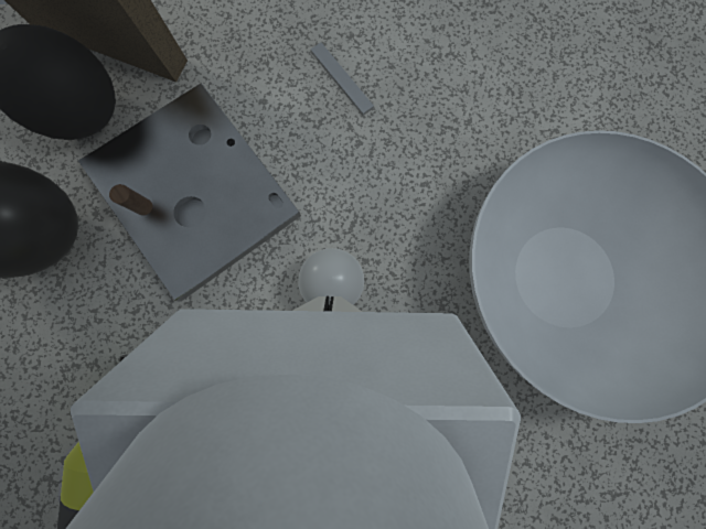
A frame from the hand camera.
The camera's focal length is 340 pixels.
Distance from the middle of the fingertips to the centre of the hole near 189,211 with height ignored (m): 0.12
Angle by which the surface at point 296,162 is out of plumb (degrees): 90
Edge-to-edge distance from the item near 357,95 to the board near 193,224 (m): 0.08
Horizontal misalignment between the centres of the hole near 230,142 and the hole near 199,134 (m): 0.02
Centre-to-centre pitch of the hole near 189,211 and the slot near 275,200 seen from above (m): 0.06
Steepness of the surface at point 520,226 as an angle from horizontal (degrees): 30
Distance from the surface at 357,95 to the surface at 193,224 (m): 0.16
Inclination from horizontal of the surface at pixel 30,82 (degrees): 37
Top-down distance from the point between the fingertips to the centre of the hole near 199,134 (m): 0.16
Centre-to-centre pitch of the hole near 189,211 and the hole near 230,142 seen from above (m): 0.06
